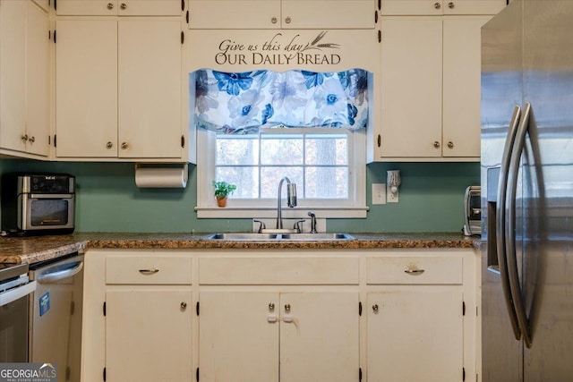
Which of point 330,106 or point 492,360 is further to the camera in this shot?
point 330,106

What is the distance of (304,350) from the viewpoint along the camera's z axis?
1.85 metres

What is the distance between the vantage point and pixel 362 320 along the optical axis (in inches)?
73.1

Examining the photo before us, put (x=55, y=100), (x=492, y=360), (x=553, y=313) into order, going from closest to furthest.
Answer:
(x=553, y=313), (x=492, y=360), (x=55, y=100)

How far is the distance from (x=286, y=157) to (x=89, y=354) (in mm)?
1592

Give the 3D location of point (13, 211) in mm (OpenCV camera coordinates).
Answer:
(-1617, 122, 2178)

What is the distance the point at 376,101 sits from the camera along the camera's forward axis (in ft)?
7.09

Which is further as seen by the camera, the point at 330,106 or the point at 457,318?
the point at 330,106

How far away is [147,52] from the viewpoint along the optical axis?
2.13 meters

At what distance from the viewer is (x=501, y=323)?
1138 mm

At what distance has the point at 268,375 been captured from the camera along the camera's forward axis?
184 centimetres

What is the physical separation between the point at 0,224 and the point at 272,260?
1.61 metres

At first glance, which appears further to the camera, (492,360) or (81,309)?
(81,309)

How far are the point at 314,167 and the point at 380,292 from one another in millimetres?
986

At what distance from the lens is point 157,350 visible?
6.04 ft

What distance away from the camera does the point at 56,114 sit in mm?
2125

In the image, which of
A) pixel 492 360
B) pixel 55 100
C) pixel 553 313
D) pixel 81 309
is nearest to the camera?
pixel 553 313

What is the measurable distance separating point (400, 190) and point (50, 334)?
6.80 feet

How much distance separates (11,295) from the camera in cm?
129

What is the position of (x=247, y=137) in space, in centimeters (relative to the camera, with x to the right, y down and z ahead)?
(-27, -37, 252)

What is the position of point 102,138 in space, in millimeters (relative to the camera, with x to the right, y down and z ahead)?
(-1070, -307, 2135)

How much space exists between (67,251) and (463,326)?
77.3 inches

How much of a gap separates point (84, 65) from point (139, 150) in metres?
0.58
